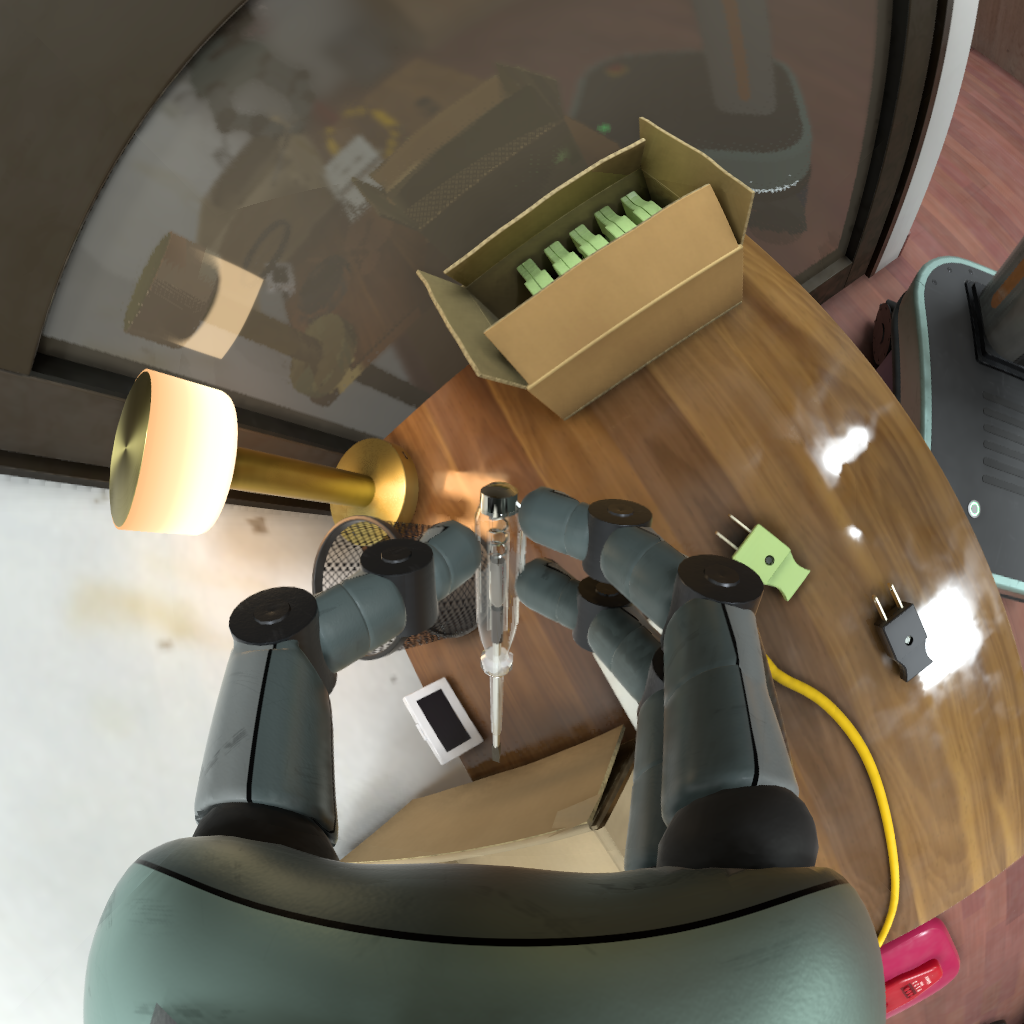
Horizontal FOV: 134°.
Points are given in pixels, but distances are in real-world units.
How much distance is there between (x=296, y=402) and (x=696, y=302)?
31.2 cm

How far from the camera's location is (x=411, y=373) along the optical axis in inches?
14.85

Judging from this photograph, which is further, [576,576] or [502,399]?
[502,399]

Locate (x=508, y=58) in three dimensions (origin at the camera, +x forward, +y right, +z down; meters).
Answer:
(0.153, -0.002, -0.257)

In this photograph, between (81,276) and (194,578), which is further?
(194,578)

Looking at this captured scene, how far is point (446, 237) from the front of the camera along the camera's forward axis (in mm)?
263

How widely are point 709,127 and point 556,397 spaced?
0.285 m

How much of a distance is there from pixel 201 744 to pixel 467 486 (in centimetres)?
26.8

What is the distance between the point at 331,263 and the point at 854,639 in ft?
1.317

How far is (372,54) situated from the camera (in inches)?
4.91

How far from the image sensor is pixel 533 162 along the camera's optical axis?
0.759 feet

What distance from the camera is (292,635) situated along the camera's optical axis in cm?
7.3

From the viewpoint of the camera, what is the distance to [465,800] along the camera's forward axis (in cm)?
25.0

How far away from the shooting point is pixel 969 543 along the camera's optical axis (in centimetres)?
16.3

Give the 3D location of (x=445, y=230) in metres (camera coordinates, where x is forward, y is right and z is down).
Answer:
(0.257, -0.046, -0.195)

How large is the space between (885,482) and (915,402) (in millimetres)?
354

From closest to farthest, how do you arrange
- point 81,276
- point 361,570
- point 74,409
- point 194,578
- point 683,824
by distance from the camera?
point 683,824, point 361,570, point 81,276, point 74,409, point 194,578

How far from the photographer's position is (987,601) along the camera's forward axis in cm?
15.2

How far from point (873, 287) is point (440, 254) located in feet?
2.765

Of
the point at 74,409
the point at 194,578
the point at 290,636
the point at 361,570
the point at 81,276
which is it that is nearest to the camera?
the point at 290,636

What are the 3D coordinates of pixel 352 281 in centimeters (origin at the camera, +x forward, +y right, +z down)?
(25.9, -11.0, -15.9)

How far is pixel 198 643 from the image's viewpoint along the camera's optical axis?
253 millimetres

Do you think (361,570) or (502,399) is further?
(502,399)
